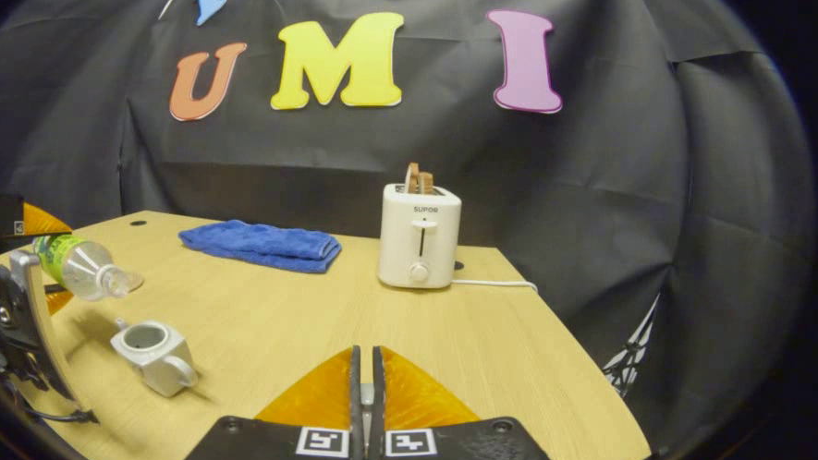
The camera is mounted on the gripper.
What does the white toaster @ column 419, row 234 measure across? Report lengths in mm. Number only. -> 124
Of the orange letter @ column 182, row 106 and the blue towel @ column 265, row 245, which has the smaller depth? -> blue towel
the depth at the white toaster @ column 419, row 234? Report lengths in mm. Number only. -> 452
